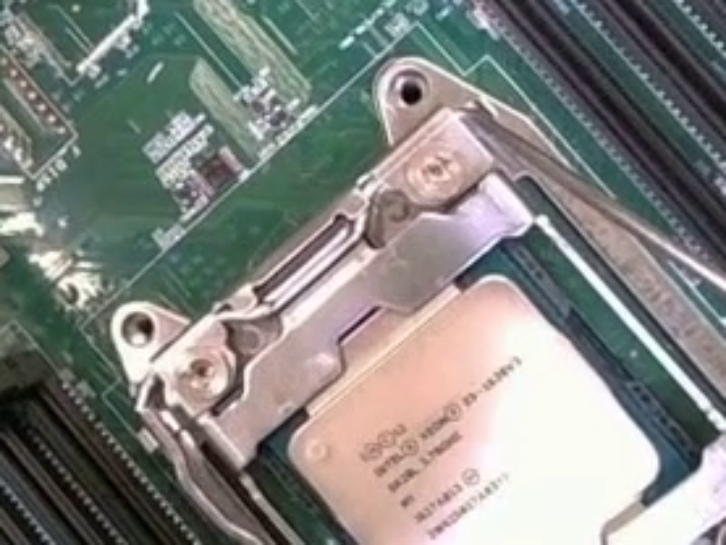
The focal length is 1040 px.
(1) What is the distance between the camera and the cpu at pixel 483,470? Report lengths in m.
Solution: 0.154 m
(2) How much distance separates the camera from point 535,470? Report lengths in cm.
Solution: 15.4 cm
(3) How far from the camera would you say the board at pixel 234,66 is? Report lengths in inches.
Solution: 6.4 in
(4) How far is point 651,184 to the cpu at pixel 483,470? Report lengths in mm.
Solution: 47 mm
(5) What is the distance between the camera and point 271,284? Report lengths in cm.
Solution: 15.7 cm
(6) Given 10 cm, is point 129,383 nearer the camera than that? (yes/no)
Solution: no
